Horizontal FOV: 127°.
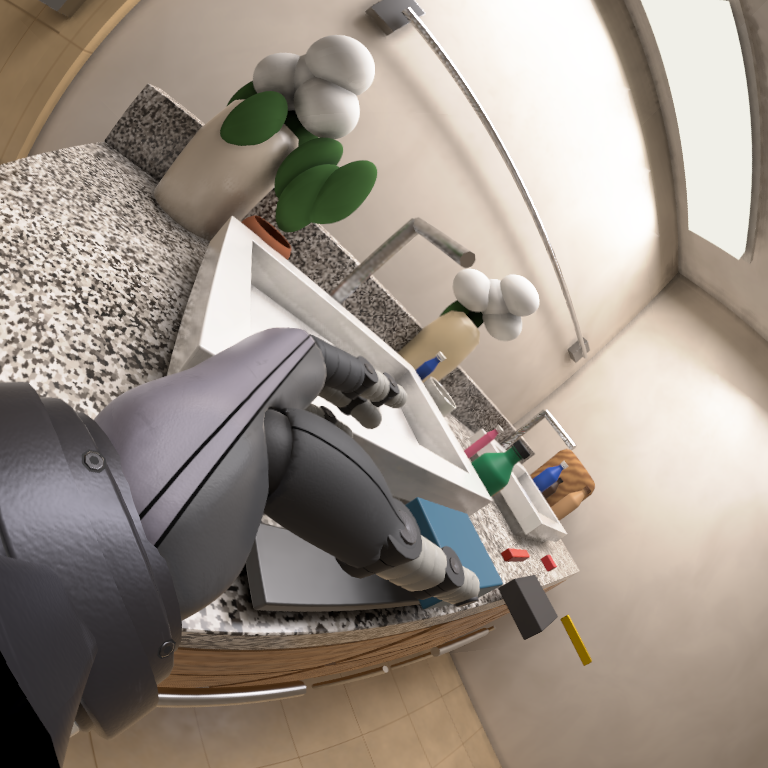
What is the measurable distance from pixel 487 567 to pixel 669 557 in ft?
5.689

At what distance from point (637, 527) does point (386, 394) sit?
1.884 metres

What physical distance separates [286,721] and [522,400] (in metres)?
1.944

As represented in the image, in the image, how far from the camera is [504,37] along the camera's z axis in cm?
64.5

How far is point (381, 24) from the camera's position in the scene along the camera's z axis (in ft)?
1.840

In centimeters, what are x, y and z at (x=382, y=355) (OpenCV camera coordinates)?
(-0.3, -4.9, 59.5)

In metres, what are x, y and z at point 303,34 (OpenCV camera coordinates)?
(-0.208, -0.901, 0.549)

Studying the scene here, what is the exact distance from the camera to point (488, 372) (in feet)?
5.423

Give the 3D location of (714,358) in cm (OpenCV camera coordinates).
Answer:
(192.2, -14.8, 136.0)

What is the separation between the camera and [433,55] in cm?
66.9

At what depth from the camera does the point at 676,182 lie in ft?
3.800

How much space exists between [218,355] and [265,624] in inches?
6.88

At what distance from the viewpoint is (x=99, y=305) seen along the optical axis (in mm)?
214

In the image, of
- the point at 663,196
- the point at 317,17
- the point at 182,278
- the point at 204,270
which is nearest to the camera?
the point at 204,270

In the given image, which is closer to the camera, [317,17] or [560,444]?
[317,17]

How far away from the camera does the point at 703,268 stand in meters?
1.402

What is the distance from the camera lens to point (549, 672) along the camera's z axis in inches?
47.96

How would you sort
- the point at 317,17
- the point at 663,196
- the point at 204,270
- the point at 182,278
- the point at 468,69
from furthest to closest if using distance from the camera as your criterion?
the point at 663,196 > the point at 468,69 > the point at 317,17 > the point at 182,278 > the point at 204,270

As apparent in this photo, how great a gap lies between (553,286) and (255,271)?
55.10 inches

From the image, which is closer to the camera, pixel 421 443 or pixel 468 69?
pixel 421 443

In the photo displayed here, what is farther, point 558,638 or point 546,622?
point 558,638

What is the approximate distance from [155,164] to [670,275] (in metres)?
2.643

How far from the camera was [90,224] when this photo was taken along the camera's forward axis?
24.8cm
